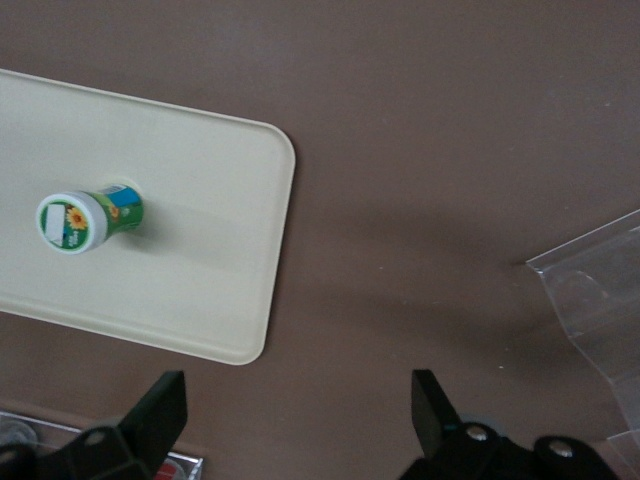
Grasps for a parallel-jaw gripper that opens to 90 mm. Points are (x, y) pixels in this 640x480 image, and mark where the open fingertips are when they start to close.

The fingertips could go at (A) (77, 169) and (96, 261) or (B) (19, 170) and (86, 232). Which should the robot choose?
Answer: A

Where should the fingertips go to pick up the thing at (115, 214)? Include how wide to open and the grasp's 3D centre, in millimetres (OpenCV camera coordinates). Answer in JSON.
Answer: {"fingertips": [[70, 178], [104, 254]], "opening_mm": 76, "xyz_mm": [-221, -22, 358]}

